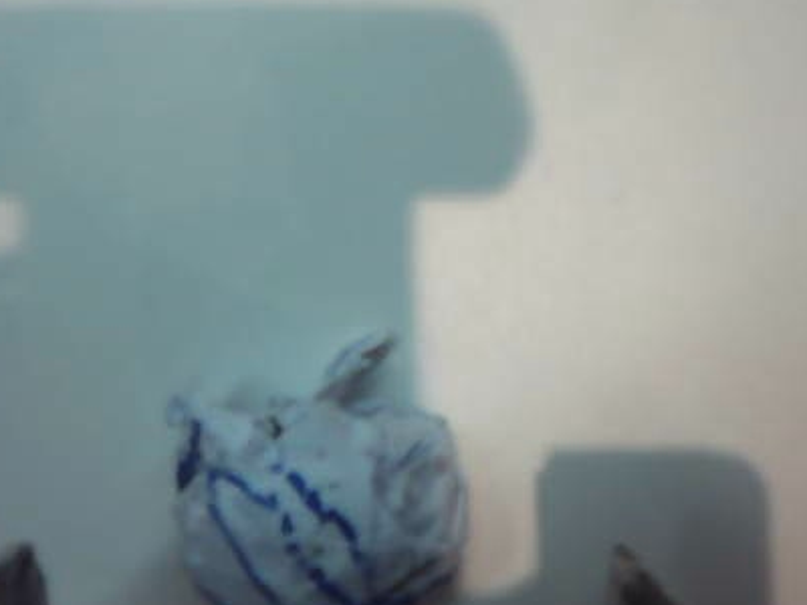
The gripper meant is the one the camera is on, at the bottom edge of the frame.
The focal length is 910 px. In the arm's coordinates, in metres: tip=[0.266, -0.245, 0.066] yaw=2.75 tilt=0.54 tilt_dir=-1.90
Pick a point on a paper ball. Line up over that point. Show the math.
Paper ball: pixel (317, 513)
Spot straight below the gripper: (329, 557)
Offset right in the image ≈ -0.002 m
Offset up in the image ≈ 0.005 m
Image right, in the arm's axes = (cos(yaw), sin(yaw)) = (cos(2.75), sin(2.75)) = (-0.924, 0.382)
Image up, in the arm's axes = (-sin(yaw), cos(yaw)) = (-0.382, -0.924)
Move = offset right × image right + offset up × image up = -0.002 × (-0.924, 0.382) + 0.005 × (-0.382, -0.924) = (0.000, -0.005) m
Target = tip + move = (0.266, -0.245) + (0.000, -0.005) = (0.266, -0.250) m
Distance to move = √(0.000² + (-0.005)²) = 0.005 m
Already lined up (within 0.02 m)? 0.005 < 0.02, so yes
